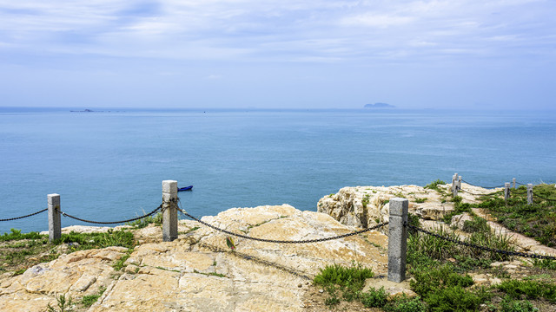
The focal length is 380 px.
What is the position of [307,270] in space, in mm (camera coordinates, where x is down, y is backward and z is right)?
(2608, -8586, 659)

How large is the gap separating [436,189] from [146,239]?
18573 millimetres

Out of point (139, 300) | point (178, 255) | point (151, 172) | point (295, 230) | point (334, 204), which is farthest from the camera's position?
point (151, 172)

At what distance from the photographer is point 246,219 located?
12.0m

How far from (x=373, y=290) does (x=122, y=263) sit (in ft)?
17.9

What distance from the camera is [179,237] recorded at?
34.8 ft

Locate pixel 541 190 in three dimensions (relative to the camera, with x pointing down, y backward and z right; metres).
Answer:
(1.90, -20.94, 14.57)

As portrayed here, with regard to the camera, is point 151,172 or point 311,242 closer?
point 311,242

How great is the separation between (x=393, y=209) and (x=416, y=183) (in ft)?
138

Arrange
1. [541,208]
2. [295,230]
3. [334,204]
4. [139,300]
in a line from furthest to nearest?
[334,204] > [541,208] > [295,230] > [139,300]

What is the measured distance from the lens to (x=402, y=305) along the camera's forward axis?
6.55 meters

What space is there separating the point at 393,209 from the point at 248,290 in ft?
11.0

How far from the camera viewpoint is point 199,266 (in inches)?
337

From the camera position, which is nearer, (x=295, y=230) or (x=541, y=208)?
(x=295, y=230)

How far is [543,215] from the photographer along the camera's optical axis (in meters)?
14.6

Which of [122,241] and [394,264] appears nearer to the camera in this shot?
[394,264]

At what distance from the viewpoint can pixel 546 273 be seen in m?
7.88

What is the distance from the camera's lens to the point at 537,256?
7.32 m

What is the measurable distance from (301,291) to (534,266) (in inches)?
212

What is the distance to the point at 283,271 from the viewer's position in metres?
8.50

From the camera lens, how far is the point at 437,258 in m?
9.42

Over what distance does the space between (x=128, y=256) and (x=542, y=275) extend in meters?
8.92

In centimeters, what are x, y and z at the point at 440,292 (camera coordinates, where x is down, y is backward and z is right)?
(244, -675, 289)
